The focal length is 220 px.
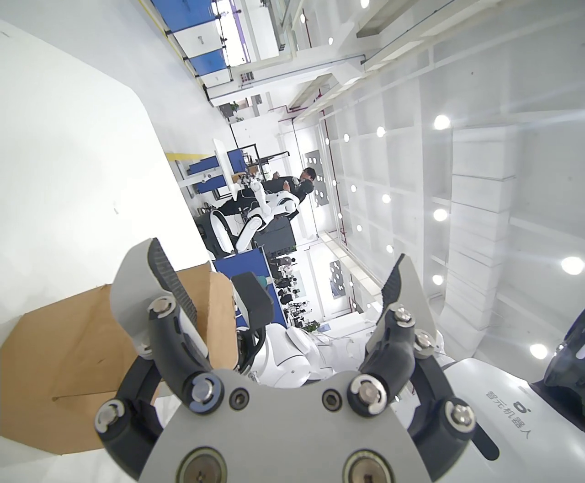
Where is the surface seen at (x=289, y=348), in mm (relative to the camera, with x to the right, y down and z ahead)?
(7, 167, 360)

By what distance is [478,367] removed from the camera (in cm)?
38.9

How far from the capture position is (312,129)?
240.67 inches

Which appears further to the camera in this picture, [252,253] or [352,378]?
[252,253]

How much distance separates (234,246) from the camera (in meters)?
2.727

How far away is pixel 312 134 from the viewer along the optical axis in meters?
6.129

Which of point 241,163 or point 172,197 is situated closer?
point 172,197

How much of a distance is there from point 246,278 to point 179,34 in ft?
18.560

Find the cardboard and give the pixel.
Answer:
(68, 348)

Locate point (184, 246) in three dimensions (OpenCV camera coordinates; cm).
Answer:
(-23.4, -0.2, 50.8)

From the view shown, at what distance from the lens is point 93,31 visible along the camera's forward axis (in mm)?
1487

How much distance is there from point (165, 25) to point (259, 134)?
2.900 meters

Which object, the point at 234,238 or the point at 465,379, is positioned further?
the point at 234,238

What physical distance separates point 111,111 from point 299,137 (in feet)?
21.147

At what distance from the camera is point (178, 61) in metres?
4.117

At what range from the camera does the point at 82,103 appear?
29.0cm

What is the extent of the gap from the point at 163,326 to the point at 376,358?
6.9cm

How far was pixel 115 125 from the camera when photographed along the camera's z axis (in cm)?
36.3
